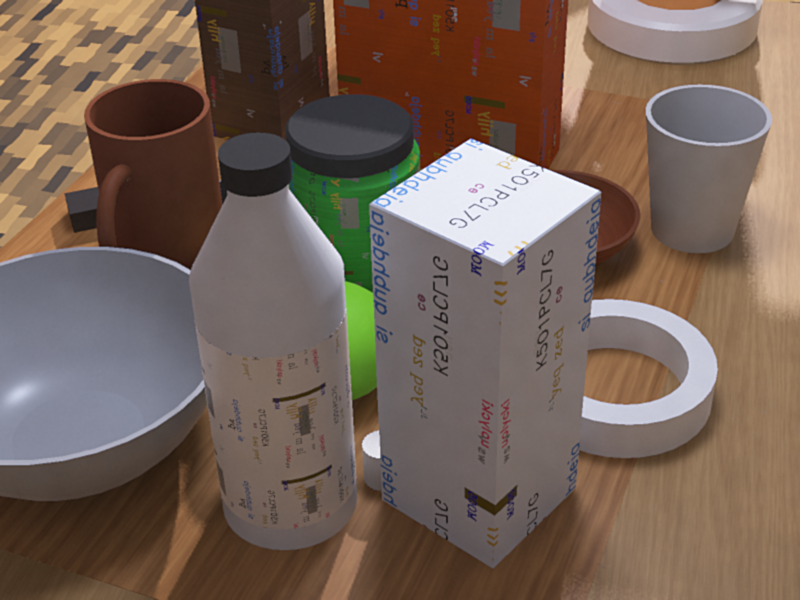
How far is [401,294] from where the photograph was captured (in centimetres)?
56.5

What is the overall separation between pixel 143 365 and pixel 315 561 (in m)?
0.170

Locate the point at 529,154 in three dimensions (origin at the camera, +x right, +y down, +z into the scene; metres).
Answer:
(0.087, -0.098, 0.873)

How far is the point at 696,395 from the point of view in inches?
26.85

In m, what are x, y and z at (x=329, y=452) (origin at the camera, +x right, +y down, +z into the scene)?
(-0.033, 0.072, 0.608)

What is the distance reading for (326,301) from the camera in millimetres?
559

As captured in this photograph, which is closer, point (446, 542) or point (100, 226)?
point (446, 542)

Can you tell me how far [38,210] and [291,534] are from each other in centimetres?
156.9

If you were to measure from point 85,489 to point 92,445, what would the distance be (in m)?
0.070

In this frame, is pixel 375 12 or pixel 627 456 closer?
pixel 627 456

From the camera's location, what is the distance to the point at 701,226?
0.809m

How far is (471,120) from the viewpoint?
2.868 ft

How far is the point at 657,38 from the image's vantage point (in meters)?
1.017

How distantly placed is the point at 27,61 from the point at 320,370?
2.104 metres

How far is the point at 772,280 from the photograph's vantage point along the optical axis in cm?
80.1

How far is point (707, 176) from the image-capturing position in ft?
2.562

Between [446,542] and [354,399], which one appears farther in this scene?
[354,399]
